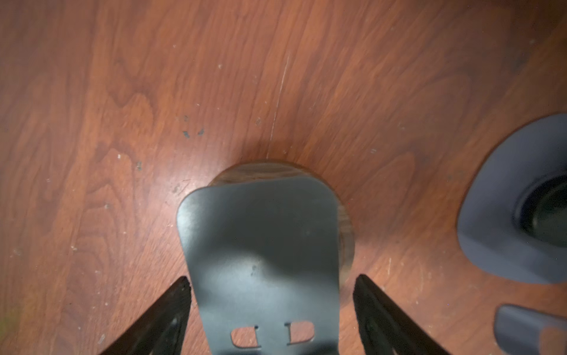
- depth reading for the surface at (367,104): 9.6 cm
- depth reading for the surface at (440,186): 10.3 cm
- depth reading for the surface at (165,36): 9.4 cm
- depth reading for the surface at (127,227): 12.3 cm
